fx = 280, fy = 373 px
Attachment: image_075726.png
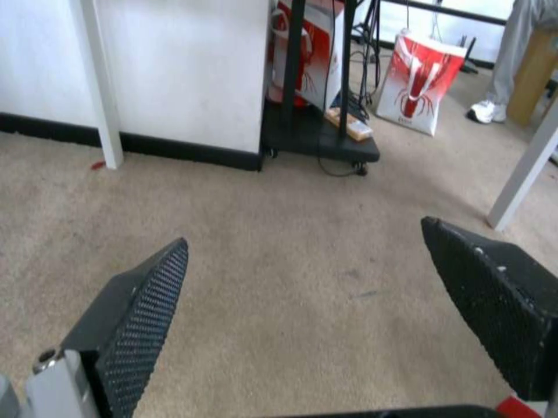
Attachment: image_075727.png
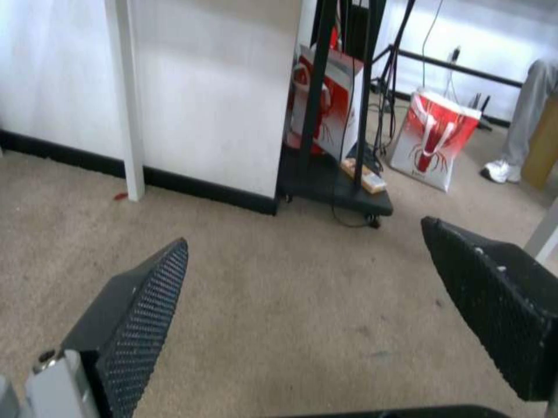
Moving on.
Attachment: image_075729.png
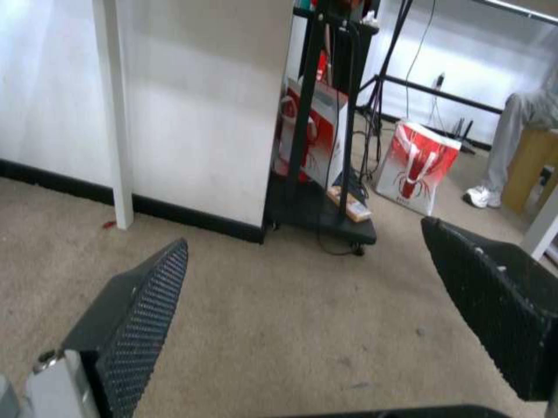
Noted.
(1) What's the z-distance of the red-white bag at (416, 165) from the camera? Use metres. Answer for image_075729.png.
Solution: 1.336 m.
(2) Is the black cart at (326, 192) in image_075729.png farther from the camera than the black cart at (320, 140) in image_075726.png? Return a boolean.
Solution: True
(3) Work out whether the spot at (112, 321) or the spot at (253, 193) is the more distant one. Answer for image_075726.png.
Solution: The spot at (253, 193).
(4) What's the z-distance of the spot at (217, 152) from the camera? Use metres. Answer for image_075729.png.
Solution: 0.847 m.
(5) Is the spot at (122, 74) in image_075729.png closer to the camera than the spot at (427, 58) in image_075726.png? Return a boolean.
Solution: True
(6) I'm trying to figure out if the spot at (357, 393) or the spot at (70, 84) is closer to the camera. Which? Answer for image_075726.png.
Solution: The spot at (357, 393).
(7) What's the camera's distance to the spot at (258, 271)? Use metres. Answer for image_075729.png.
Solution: 0.859 m.
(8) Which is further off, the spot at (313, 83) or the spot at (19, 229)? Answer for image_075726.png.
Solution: The spot at (313, 83).
